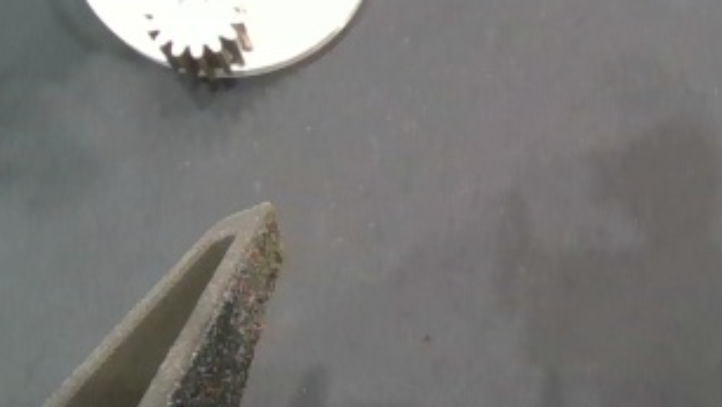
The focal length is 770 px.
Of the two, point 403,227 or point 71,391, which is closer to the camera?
point 71,391

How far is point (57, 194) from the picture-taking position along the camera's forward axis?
36.5 cm

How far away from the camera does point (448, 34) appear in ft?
1.228

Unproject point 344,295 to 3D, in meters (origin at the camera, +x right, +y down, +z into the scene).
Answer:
(-0.006, 0.041, 0.347)

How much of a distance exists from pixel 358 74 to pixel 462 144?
0.059 m

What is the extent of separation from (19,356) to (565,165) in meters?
0.253

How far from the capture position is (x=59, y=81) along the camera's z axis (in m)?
0.378

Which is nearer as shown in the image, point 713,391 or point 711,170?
point 713,391

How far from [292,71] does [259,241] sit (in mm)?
264

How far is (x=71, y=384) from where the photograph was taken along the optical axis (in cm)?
9.0

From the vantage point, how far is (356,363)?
1.114 feet

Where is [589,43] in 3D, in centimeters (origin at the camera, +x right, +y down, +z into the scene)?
(11.3, -7.9, 37.0)

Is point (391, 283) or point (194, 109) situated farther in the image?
point (194, 109)

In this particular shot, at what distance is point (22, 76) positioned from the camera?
379 mm

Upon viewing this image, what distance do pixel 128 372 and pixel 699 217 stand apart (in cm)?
31.4

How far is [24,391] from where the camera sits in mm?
345

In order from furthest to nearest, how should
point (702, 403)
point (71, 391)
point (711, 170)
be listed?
1. point (711, 170)
2. point (702, 403)
3. point (71, 391)

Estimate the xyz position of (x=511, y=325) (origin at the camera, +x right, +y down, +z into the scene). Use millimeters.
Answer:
(69, 56, 339)

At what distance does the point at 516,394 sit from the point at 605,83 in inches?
6.16

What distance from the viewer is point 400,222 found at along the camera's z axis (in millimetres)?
354

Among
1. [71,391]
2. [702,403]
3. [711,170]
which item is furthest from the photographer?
[711,170]

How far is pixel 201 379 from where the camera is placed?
0.096m

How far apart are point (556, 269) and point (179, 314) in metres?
0.266
